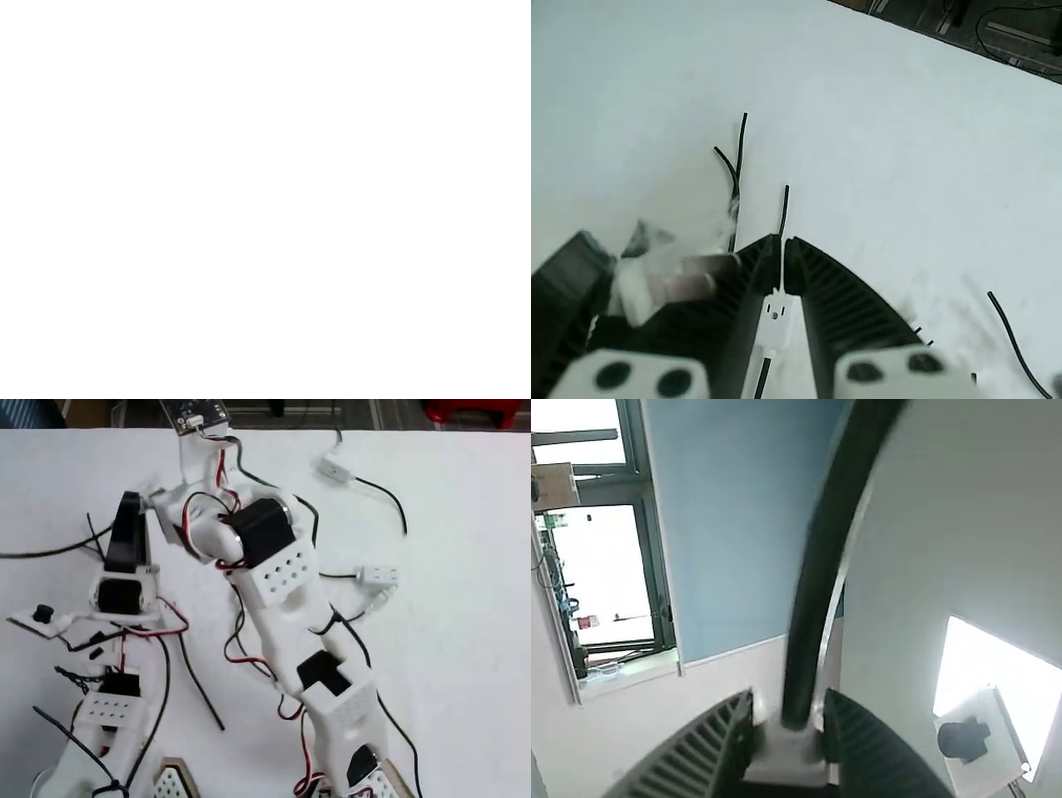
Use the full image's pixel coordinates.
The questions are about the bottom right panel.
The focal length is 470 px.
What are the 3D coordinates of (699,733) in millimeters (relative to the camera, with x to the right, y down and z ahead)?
(-21, 30, 104)

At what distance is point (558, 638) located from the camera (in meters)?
1.92

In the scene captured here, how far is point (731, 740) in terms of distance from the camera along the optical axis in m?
0.10

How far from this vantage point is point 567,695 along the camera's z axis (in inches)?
80.25

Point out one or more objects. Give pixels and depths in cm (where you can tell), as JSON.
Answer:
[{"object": "white plug", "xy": [792, 750], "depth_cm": 11.3}, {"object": "window", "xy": [615, 576]}, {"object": "bright ceiling panel", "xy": [998, 673]}, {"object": "blue blind", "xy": [731, 500]}]

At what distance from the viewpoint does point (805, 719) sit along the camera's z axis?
4.46 inches

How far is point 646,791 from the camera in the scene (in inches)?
3.44

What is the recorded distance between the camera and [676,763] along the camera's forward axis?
95 mm

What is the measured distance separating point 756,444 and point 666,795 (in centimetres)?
150.0

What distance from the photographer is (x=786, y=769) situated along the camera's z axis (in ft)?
0.37

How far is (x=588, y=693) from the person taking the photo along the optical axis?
2.07m

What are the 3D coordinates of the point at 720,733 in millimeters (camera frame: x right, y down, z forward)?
(-17, 30, 106)
